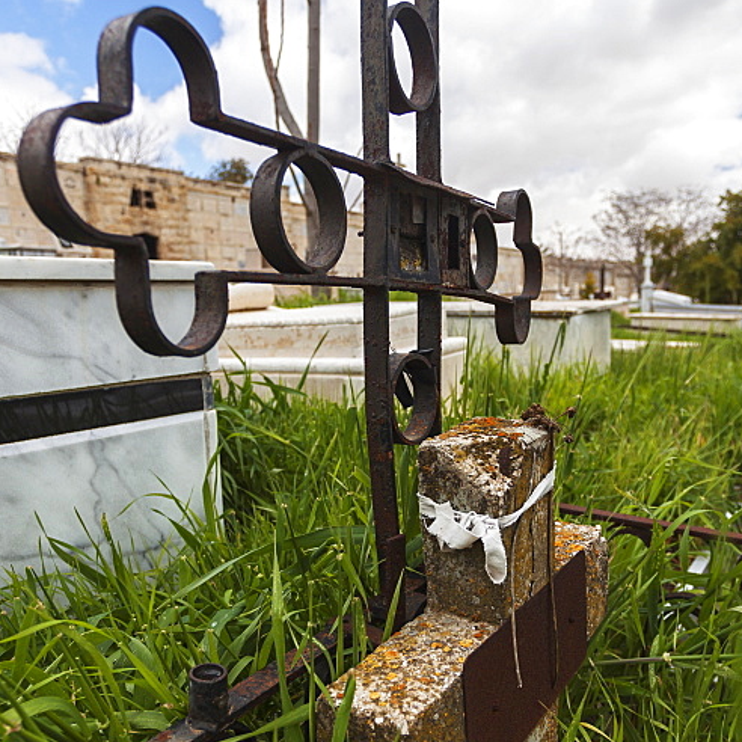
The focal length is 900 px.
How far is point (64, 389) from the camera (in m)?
1.40
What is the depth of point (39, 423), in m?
1.37
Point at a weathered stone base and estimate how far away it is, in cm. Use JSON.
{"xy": [435, 703], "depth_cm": 82.6}
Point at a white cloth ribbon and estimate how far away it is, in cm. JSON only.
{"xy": [478, 527], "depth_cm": 91.2}
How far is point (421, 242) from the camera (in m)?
1.09
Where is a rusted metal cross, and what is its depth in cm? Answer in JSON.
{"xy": [392, 193], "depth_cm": 101.3}
